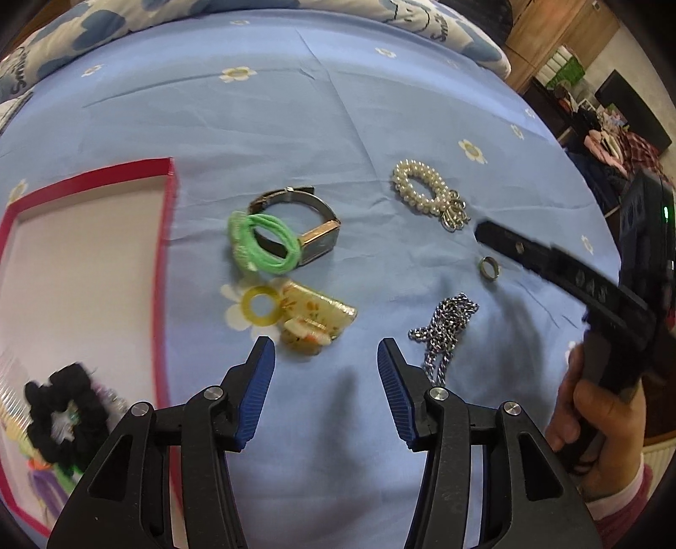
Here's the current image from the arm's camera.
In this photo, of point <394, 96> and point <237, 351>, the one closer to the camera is point <237, 351>.
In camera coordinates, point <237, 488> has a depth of 10 centimeters.
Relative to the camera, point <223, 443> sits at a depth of 6 centimeters.
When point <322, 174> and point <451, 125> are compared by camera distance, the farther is point <451, 125>.
